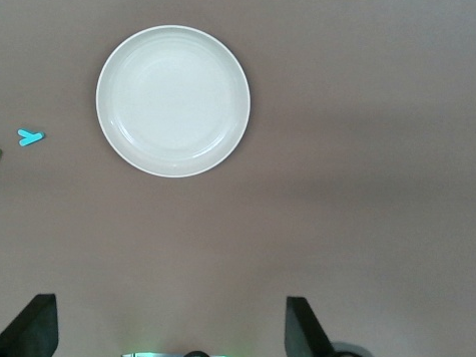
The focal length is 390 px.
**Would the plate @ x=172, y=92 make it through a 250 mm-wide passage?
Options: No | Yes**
Yes

